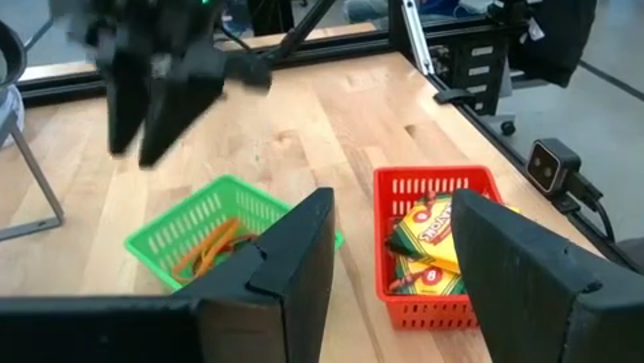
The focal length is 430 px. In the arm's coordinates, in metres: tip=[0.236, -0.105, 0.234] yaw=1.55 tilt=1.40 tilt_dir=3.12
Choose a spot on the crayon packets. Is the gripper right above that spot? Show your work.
Crayon packets: at (430, 243)
Going straight down, the gripper lands: below the image
Error right in the image ~ 0.047 m
Error up in the image ~ 0.178 m
Image right, in the arm's axes = (cos(yaw), sin(yaw)) = (cos(1.55), sin(1.55)) = (0.021, 1.000)
Image up, in the arm's axes = (-sin(yaw), cos(yaw)) = (-1.000, 0.021)
Move = error right * image right + error up * image up = 0.047 * (0.021, 1.000) + 0.178 * (-1.000, 0.021) = (-0.177, 0.051) m
Target = tip + move = (0.236, -0.105) + (-0.177, 0.051) = (0.059, -0.054) m
Length of the move = sqrt((-0.177)**2 + 0.051**2) = 0.184 m
Lined up (within 0.02 m)? 0.184 >= 0.02, so no
